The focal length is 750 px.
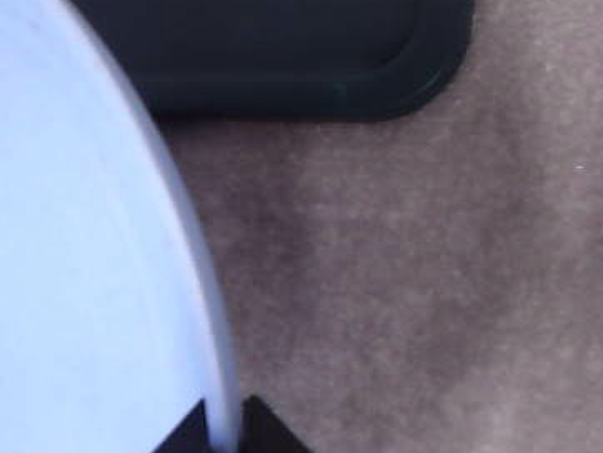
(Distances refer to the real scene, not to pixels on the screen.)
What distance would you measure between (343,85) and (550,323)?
0.081 metres

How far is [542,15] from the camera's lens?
0.651 ft

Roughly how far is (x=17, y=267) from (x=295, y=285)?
88mm

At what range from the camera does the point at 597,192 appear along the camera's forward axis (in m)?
0.188

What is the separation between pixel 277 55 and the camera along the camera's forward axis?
8.58 inches

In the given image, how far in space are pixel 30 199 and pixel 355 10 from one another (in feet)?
0.370

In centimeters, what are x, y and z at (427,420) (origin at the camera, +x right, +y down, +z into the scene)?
(3.2, 4.9, 19.4)

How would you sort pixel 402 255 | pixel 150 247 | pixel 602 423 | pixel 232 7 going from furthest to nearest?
pixel 232 7 → pixel 402 255 → pixel 602 423 → pixel 150 247

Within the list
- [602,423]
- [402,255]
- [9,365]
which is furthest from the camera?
[402,255]

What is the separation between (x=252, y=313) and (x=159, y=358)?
0.292 ft

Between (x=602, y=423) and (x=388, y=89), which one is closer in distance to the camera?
(x=602, y=423)

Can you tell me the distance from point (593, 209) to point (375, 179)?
0.054m

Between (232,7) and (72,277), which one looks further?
(232,7)

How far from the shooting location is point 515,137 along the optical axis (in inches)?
7.74

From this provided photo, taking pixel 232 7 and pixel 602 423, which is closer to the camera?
pixel 602 423

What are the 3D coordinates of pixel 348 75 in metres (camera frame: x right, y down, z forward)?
(0.013, -0.041, 0.209)

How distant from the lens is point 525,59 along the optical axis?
7.81 inches

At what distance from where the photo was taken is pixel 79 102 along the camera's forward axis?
0.402 ft

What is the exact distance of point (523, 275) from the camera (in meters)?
0.191

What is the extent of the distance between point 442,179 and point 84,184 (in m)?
0.105

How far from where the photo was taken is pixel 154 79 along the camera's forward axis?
23.2 cm

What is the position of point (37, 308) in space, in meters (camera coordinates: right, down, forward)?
(-0.051, 0.016, 0.142)

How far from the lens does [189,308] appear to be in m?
0.095
